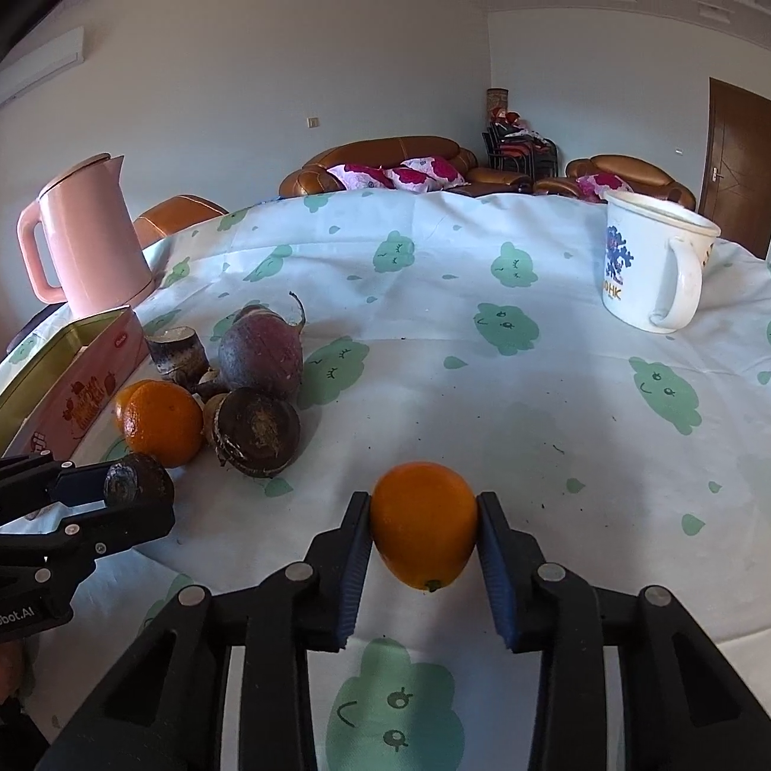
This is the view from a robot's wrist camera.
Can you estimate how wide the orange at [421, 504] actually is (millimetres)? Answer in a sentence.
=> It measures about 31 mm.
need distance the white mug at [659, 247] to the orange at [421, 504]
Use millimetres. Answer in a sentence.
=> I'd say 232 mm.
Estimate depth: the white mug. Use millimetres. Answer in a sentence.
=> It's about 192 mm away.
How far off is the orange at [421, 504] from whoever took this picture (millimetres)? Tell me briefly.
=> Roughly 100 mm from the viewpoint.
